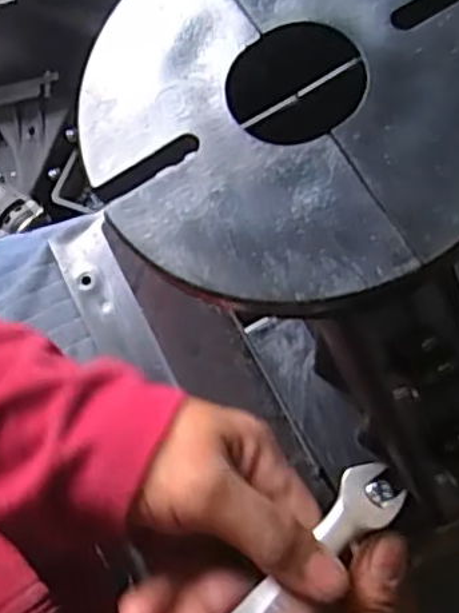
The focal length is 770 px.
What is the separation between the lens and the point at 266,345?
0.33 meters

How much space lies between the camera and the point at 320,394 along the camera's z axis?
12.65 inches

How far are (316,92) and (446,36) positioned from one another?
0.115ft

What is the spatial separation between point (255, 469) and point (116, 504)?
5.5 centimetres

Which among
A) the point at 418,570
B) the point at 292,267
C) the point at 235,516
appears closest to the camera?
the point at 292,267

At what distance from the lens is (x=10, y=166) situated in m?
0.84

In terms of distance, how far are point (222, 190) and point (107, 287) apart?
24.0 cm

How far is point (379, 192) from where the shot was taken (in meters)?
0.19

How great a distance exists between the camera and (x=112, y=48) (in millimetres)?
214

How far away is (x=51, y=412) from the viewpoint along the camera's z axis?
0.929 feet

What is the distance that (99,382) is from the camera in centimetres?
29.1

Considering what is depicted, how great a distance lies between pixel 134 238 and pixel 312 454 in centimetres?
15.3

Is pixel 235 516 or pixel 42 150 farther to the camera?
pixel 42 150

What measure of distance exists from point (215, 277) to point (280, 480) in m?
0.14

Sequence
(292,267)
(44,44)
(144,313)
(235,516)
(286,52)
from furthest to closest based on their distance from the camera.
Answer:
(44,44)
(144,313)
(235,516)
(286,52)
(292,267)

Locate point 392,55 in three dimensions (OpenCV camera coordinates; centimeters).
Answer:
(4.2, -6.4, 19.8)

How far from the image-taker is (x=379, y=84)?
0.20 meters

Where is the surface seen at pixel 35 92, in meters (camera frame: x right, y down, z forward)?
(-0.204, -0.224, 0.798)

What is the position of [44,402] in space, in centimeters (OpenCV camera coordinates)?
(-6.8, 3.5, 28.4)

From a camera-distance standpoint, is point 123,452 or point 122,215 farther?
point 123,452

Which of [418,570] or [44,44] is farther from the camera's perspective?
[44,44]

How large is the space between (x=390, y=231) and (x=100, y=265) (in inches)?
10.58

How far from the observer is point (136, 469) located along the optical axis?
275 millimetres
